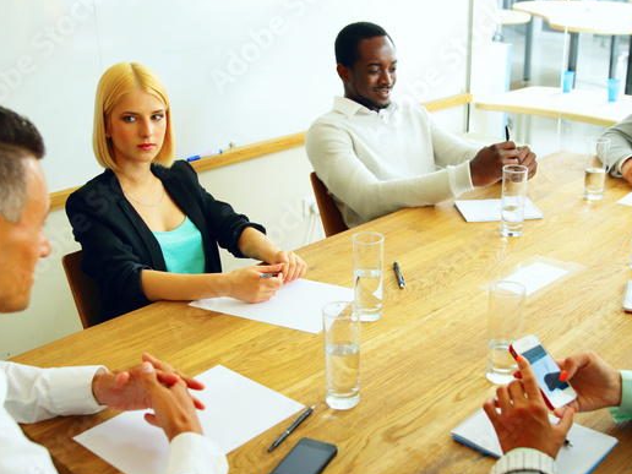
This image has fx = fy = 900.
depth check: the man in white sweater near (x=392, y=139) vs the paper notepad near (x=217, y=420), which is farther
Answer:
man in white sweater
Which is the far one, the blonde woman near (x=159, y=212) or the glass of water near (x=342, y=354)?
Answer:
blonde woman
What's the camera's distance to the spot at (x=72, y=463) in m?
Answer:
1.26
The spot at (x=336, y=412) and the spot at (x=7, y=179): which of them is farther from the lens?
Answer:
spot at (x=336, y=412)
What depth would a depth sensor at the camera report for the spot at (x=425, y=407) in m?
Answer:
1.37
What's the straight distance from the glass of water near (x=342, y=354) over to the paper notepad near (x=217, y=420) in m?
Answer:
0.21
Find the real distance, not the image one, between the blonde woman near (x=159, y=212) and the man in white sweater near (x=392, y=139). I need it in m.
Answer:
0.82
